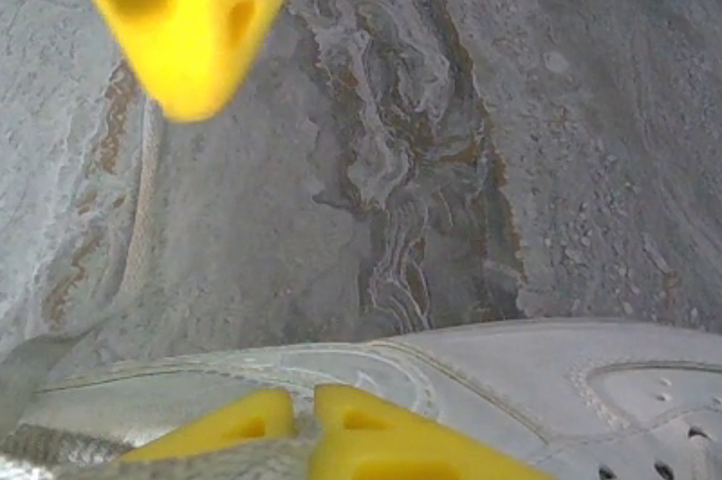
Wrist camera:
| forward fingertip travel left to the white shoe (cm) | 3 |
| the white shoe lateral side relative to the gripper | right |
| the white shoe vertical displacement from gripper boresight, wrist camera (cm) | down 4 |
